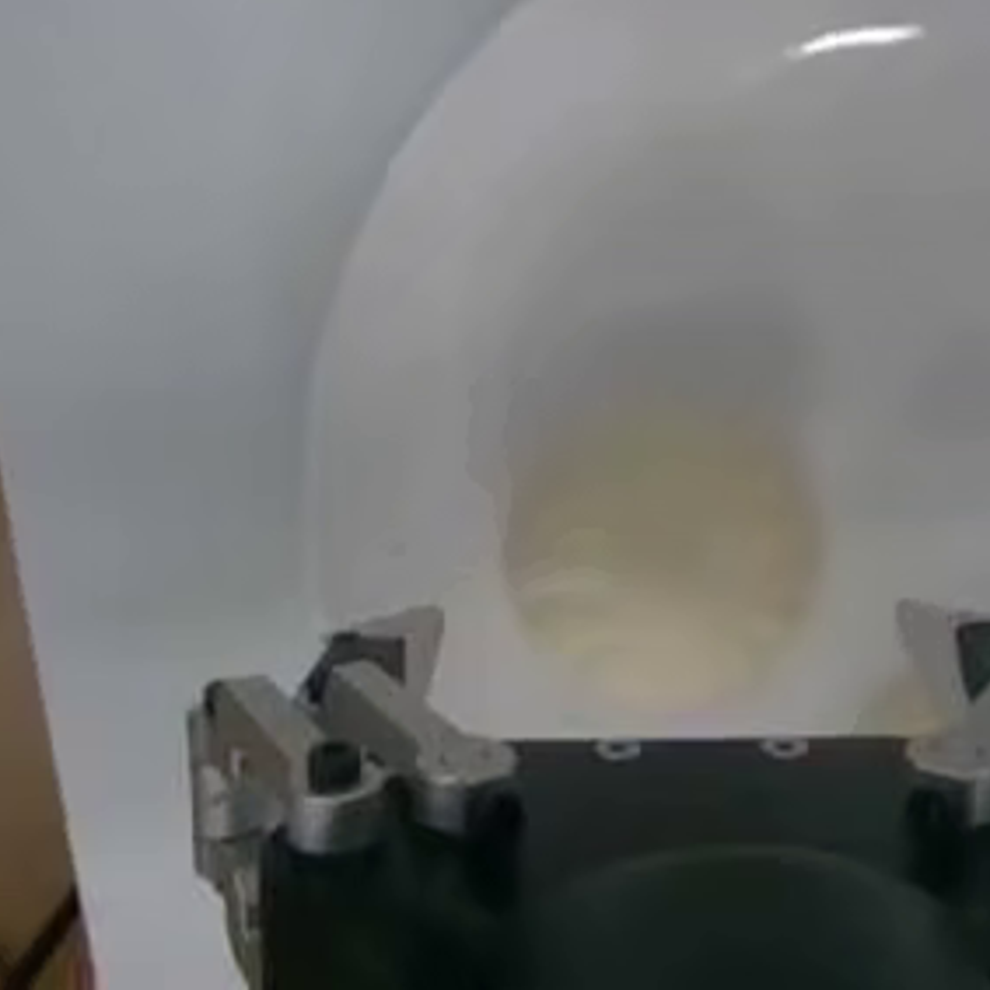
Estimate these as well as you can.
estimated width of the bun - 80 mm.
